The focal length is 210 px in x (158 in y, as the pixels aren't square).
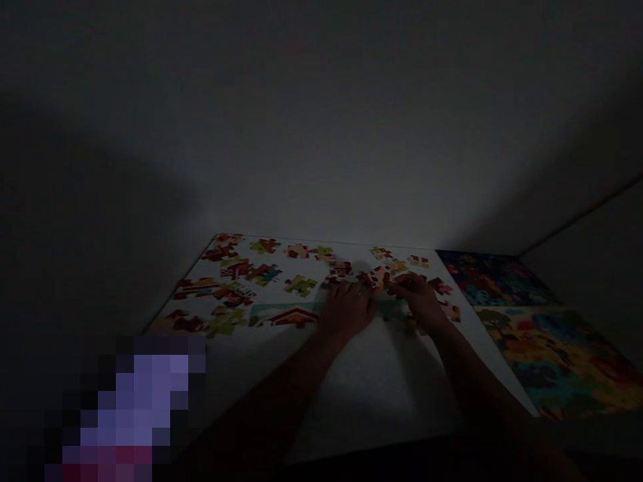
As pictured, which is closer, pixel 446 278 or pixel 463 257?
pixel 446 278

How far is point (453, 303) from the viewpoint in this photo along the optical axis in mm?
423

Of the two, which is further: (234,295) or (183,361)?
(234,295)

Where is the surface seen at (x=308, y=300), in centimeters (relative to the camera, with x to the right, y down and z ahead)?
(-2.2, 14.9, 40.4)

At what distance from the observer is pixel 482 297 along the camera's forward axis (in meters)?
0.44

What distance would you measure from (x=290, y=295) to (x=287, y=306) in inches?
1.10

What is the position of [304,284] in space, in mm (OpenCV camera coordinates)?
(-32, 116, 433)

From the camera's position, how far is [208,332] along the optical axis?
34.7cm

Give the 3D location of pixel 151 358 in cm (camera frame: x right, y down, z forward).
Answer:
(-22.6, 21.3, 32.9)

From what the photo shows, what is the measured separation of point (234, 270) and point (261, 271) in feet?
0.17

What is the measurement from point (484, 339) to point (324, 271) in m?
0.37

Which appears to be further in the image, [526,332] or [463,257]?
[463,257]

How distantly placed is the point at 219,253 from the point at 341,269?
0.868 ft

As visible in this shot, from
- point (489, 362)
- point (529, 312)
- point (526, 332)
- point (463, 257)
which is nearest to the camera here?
point (489, 362)

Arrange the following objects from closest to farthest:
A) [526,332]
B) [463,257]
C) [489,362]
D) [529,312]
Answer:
[489,362], [526,332], [529,312], [463,257]

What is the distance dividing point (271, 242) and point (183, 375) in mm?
326

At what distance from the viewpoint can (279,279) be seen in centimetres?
43.8

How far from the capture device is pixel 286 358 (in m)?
0.29

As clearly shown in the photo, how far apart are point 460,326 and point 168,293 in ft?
1.75

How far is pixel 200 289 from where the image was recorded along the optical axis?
410mm

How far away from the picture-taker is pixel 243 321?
0.36 metres

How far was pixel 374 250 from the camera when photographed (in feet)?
1.81

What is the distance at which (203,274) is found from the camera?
440 mm
